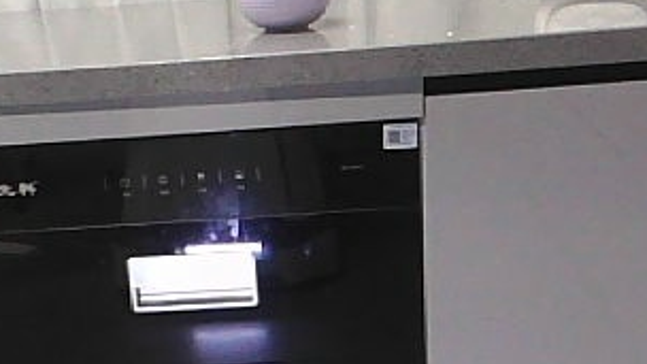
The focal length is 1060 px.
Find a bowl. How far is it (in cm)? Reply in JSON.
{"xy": [279, 3], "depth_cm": 131.1}
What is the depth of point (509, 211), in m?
1.276
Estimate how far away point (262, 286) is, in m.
1.330
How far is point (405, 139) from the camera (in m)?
1.250
